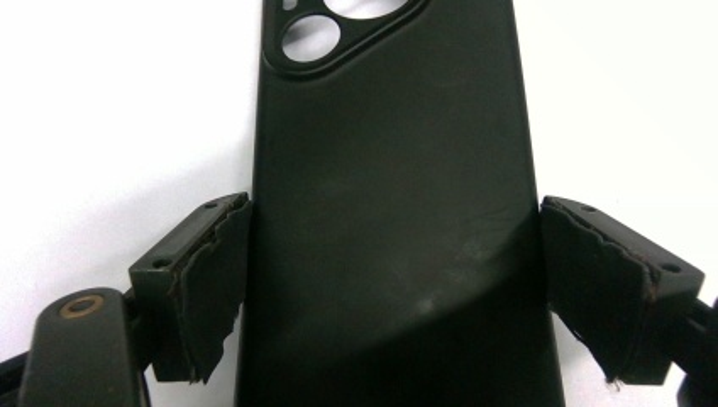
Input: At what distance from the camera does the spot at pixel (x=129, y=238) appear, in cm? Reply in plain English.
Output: The camera is separated from the spot at pixel (x=129, y=238) by 13.0 centimeters.
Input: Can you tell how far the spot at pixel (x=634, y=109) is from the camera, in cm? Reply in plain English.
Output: The depth of the spot at pixel (x=634, y=109) is 13.3 centimeters.
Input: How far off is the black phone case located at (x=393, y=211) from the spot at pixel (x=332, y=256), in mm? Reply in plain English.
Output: Straight-line distance, the spot at pixel (x=332, y=256) to the black phone case located at (x=393, y=211): 17 millimeters.
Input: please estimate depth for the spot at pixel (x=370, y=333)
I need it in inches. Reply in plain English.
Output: Along the camera's viewing axis, the spot at pixel (x=370, y=333) is 3.1 inches out.
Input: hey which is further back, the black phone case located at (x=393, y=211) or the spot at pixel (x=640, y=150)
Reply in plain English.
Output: Of the black phone case located at (x=393, y=211) and the spot at pixel (x=640, y=150), the one with the larger depth is the spot at pixel (x=640, y=150).
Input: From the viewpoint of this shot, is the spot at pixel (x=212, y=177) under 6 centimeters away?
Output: no
